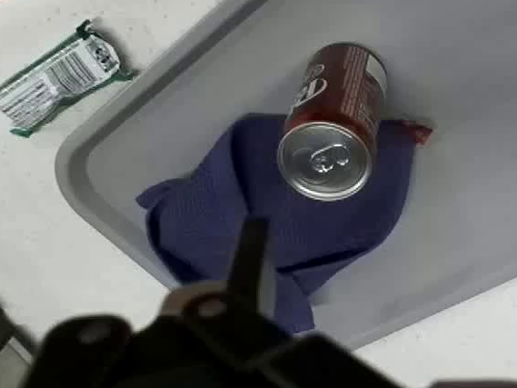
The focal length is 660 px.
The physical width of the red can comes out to 5.2cm.
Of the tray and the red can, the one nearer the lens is the red can.
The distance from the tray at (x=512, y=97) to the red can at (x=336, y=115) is 14.8cm.
